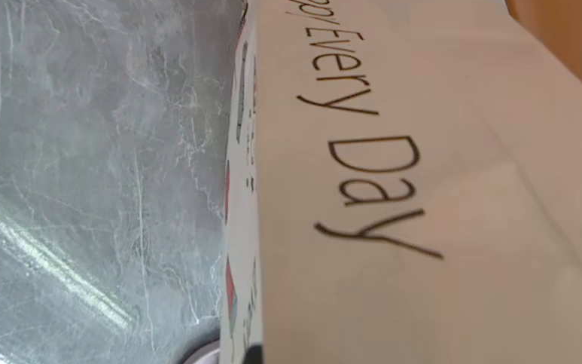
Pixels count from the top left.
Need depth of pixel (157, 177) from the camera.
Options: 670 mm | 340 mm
340 mm
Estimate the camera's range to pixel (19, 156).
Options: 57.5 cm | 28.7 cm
28.7 cm
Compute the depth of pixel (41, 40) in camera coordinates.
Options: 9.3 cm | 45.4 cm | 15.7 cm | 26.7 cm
26.7 cm
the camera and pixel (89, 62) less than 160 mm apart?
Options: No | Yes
No
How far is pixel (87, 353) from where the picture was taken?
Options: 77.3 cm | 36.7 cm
36.7 cm
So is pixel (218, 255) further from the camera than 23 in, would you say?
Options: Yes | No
No
